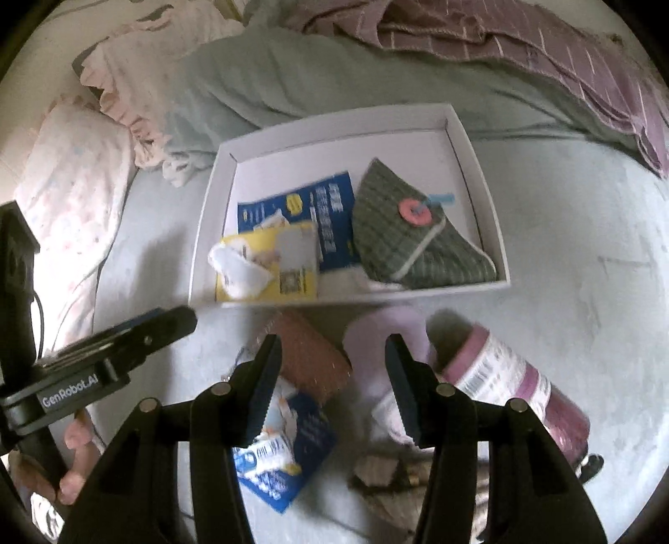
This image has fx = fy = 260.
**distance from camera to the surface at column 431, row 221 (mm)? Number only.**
170

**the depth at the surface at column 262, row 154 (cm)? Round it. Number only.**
28

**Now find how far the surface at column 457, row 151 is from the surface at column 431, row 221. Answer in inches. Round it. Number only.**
5

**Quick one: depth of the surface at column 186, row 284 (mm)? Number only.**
268

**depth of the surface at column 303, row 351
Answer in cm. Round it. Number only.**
19

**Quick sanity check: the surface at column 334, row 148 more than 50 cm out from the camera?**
no

